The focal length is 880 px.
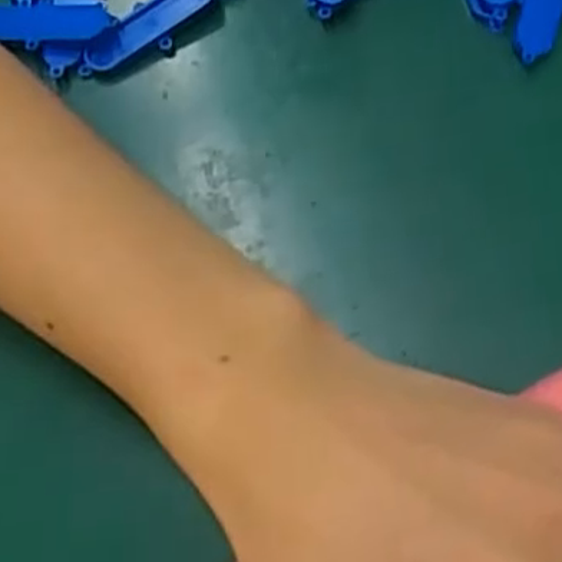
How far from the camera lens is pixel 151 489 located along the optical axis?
0.29 meters

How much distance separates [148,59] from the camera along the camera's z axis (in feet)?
1.04

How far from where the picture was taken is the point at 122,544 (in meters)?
0.28

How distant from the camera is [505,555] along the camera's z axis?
0.19m

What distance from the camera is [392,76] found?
306mm

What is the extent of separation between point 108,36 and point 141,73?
0.056 feet

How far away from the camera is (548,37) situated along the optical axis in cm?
29.6

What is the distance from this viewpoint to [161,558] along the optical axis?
281 millimetres

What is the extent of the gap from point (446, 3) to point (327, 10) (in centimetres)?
4.4

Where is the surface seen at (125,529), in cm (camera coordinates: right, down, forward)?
(-4.6, 7.4, 28.4)

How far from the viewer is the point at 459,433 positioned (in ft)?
0.69

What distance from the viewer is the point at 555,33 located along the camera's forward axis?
0.30m

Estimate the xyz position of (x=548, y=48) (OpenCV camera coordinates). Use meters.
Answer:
(0.095, -0.082, 0.297)

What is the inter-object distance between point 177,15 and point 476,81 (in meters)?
0.11

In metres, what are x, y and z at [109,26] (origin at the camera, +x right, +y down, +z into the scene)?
(-0.061, -0.091, 0.312)
